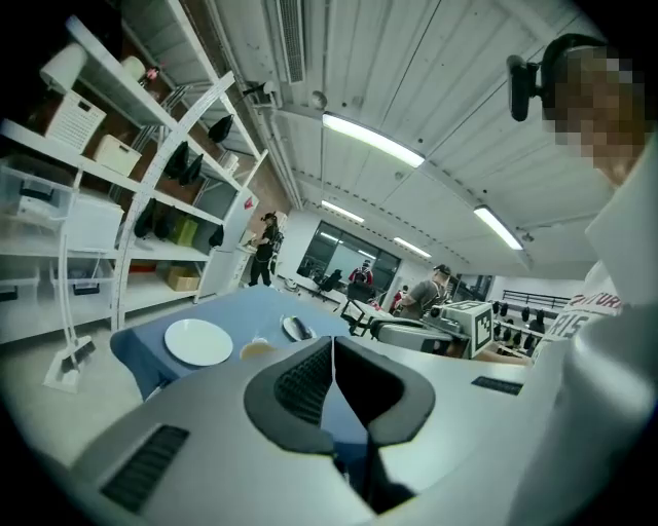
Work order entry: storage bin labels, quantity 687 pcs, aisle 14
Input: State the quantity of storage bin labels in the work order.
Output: The quantity is 687 pcs.
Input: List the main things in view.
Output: In view are a gripper, a table with a blue cloth, a white plate, shelves with bins and boxes, several people, a long-handled dustpan-like item, and ceiling lights.
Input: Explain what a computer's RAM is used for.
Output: RAM temporarily holds the data and programs a computer is currently using so they can be accessed quickly.
Input: Say which is more distant from the camera: the spot at pixel [219, 252] or the white plate @ [197, 341]. Reply in plain English.
Output: The spot at pixel [219, 252] is deeper.
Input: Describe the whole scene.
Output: A wide fisheye view shows a bright indoor workspace with a table covered in blue cloth and a gripper's dark jaws in the foreground. White shelves holding bins and boxes stand on the left, and several people are around the room. Long lights hang from a pale, ribbed ceiling.
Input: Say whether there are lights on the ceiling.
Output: Yes, there are.
